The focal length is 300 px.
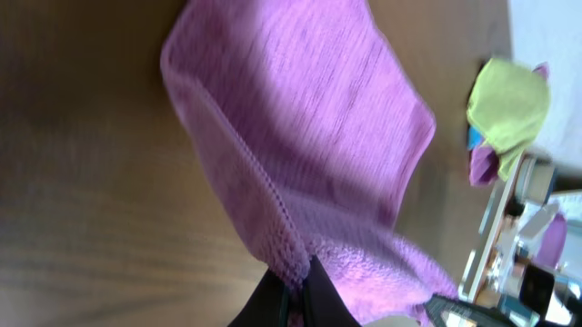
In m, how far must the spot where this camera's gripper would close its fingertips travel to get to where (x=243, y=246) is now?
0.12

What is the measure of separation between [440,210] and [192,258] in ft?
1.58

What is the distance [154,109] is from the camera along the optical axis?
0.463 feet

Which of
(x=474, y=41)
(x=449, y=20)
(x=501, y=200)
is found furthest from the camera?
(x=501, y=200)

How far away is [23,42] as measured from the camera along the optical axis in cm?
10.4

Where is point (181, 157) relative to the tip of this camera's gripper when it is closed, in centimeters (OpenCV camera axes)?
(-5.8, -3.7, 6.2)

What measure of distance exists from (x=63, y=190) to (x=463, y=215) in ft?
2.44

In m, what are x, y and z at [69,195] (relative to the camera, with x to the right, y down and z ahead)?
(-0.096, 0.014, 0.125)

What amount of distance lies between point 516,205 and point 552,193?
18.7cm

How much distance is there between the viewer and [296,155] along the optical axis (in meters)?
0.22

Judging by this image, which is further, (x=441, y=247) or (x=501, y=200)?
(x=501, y=200)

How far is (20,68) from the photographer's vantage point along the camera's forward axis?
10.5cm

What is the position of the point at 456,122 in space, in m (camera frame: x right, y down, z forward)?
(0.266, -0.068, 0.476)

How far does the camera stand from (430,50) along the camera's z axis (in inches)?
13.43

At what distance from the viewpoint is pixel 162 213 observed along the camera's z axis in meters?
0.16

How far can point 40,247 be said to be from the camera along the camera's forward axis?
0.12 meters

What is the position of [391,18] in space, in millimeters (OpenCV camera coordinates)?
(89, -132, 266)

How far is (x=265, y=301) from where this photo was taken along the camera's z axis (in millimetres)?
63

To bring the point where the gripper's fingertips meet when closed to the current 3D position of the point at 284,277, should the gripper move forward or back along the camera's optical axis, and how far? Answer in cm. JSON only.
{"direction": "back", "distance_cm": 2.1}

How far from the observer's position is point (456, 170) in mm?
545

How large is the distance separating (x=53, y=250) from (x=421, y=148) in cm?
34.9

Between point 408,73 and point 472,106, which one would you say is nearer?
point 408,73

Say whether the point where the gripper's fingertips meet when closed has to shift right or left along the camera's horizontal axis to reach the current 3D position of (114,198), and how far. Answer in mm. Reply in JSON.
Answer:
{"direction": "left", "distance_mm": 83}

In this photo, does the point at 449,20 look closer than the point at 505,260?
Yes

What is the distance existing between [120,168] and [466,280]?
1111mm

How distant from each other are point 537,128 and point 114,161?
66.3cm

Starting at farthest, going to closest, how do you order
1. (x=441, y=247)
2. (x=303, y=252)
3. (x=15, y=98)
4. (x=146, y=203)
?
(x=441, y=247), (x=146, y=203), (x=15, y=98), (x=303, y=252)
